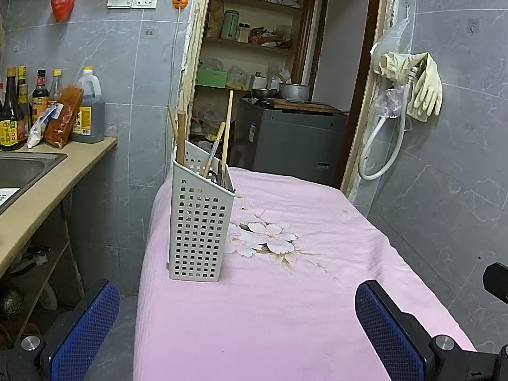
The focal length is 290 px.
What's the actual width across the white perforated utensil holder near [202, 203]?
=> 0.070 m
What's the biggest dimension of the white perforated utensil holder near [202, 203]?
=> 0.188 m
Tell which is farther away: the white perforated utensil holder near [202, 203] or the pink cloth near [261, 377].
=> the white perforated utensil holder
